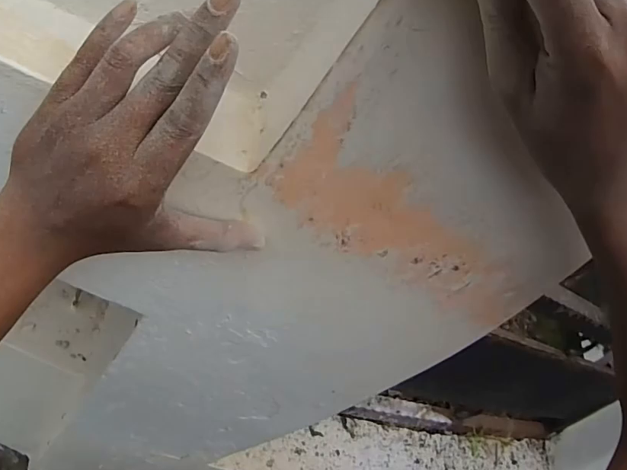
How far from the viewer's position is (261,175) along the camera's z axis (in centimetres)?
23.0

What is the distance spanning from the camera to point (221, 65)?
0.529 ft

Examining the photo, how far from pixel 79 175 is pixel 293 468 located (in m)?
0.660

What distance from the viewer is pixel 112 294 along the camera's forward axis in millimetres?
314

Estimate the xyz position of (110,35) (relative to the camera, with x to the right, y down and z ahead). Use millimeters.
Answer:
(-85, -85, 173)

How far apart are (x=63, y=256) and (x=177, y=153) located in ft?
0.305

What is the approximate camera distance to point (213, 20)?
164mm

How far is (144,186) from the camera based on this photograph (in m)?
0.185

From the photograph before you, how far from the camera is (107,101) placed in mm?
174

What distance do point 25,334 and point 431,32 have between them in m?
0.627

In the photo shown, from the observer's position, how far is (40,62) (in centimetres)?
18.5

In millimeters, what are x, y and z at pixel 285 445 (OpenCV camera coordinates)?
(-31, 347, 718)

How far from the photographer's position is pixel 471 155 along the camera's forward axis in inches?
8.57

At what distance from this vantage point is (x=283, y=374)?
0.395m

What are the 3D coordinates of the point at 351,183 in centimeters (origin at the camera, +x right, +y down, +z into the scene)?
(1.9, -2.5, 23.3)

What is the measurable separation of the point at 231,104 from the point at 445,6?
13.4 centimetres
